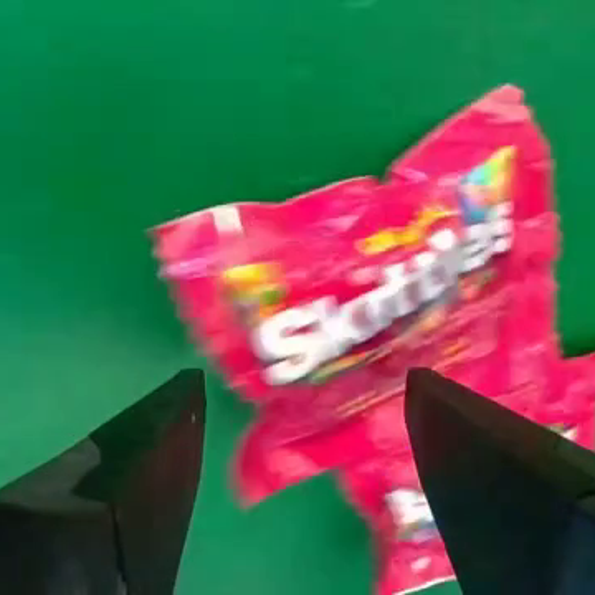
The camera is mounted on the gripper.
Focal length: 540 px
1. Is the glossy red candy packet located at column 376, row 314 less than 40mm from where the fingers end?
Yes.
